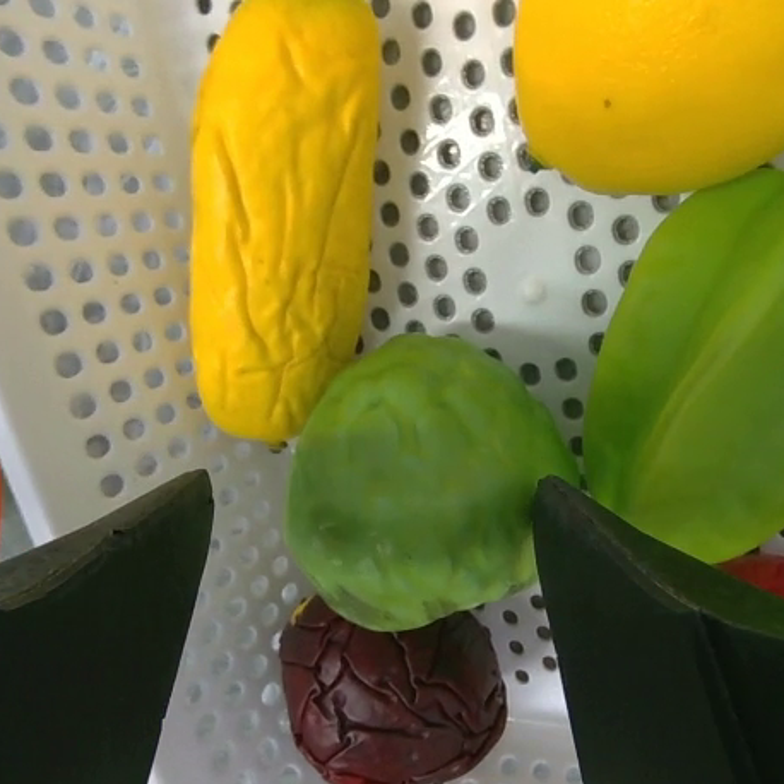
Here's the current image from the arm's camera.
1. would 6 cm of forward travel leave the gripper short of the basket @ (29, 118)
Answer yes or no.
Yes
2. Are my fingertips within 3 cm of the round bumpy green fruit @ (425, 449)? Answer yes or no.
Yes
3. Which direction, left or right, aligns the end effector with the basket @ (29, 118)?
Left
